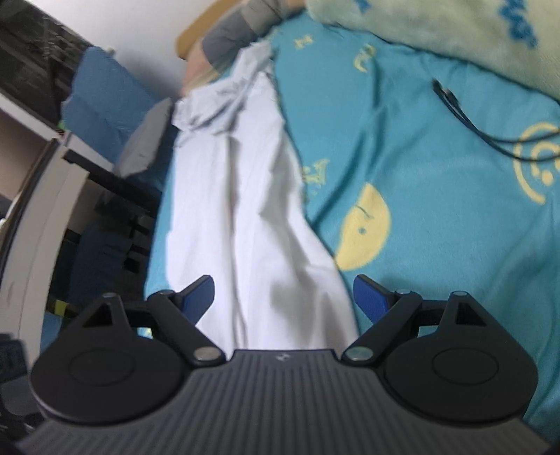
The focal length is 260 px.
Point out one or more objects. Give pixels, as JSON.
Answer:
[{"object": "black cable", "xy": [479, 133]}]

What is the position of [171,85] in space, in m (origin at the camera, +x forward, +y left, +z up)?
(1.142, 0.594, 0.695)

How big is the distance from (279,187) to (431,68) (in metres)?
0.244

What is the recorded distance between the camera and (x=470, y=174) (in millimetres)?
173

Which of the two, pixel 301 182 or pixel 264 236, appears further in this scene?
pixel 301 182

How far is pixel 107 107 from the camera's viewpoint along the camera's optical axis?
100.3 cm

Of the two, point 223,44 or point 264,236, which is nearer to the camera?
point 264,236

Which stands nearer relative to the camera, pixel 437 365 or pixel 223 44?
pixel 437 365

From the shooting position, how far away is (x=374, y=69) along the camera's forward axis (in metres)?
0.285

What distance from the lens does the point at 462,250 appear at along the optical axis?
0.501ft

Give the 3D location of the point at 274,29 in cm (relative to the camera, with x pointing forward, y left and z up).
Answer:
(58.5, 2.8, 52.3)

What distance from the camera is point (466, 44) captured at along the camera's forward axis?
0.177 m

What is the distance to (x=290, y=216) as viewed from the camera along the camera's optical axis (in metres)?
0.244

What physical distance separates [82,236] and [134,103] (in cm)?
67.2

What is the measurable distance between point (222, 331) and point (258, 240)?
0.310 feet

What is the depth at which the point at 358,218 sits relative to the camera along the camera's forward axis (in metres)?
0.212

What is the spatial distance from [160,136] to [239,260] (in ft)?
2.806

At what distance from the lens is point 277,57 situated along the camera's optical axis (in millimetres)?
477
